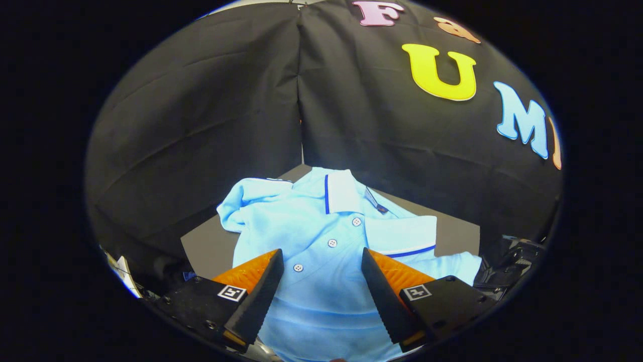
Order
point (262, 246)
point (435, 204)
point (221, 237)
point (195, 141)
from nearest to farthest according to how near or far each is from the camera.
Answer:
1. point (262, 246)
2. point (221, 237)
3. point (195, 141)
4. point (435, 204)

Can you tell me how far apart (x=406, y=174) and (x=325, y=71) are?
2.160ft

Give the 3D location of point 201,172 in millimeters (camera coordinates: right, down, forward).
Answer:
(-484, -69, 505)

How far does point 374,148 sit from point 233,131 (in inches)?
23.92

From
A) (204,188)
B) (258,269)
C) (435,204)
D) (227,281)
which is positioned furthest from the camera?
(435,204)

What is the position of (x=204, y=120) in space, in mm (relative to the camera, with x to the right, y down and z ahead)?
(-442, -278, 425)

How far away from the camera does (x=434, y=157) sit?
1.926 ft

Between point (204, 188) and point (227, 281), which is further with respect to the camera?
point (204, 188)

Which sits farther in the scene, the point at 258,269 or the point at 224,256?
the point at 224,256

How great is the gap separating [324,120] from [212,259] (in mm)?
723

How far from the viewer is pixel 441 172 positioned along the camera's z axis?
598 mm

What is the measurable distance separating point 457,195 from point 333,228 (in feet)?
2.409

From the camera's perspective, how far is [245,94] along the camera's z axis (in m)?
0.485

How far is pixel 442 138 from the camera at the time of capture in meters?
0.523

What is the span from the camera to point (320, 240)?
0.550ft

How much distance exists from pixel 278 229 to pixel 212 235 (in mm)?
131

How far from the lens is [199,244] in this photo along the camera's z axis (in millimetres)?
186

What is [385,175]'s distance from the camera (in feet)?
2.518

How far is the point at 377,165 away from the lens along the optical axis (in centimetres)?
75.7

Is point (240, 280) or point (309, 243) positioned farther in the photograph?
point (309, 243)

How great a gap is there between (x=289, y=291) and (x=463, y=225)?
26.1cm

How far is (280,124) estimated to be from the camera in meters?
0.653

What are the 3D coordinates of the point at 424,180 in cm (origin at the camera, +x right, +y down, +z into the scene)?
(45.7, -3.7, 67.0)
